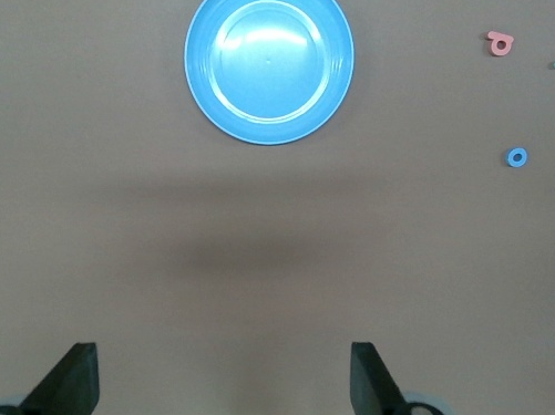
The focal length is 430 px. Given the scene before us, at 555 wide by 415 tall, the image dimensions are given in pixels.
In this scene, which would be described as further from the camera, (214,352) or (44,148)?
(214,352)

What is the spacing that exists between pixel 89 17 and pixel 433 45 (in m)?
0.416

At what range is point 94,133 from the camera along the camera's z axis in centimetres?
52.2

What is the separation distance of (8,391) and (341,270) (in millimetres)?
514

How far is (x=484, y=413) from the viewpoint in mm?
672

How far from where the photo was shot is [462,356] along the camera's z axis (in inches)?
25.31

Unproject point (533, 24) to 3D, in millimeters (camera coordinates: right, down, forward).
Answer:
(309, -222, 525)

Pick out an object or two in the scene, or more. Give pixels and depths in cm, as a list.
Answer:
- blue plate (270,54): 50.7 cm

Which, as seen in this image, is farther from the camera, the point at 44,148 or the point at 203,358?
the point at 203,358

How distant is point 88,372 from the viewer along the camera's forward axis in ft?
0.464

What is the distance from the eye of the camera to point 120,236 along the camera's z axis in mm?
560

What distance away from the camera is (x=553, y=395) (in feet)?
2.200

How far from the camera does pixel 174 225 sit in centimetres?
56.1

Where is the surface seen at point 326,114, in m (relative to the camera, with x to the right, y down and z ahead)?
(0.058, -0.113, 0.519)

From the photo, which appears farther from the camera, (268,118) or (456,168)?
(456,168)

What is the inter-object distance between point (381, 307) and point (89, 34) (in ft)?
1.706

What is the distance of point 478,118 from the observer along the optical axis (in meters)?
0.552

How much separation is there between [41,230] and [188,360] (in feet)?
0.891
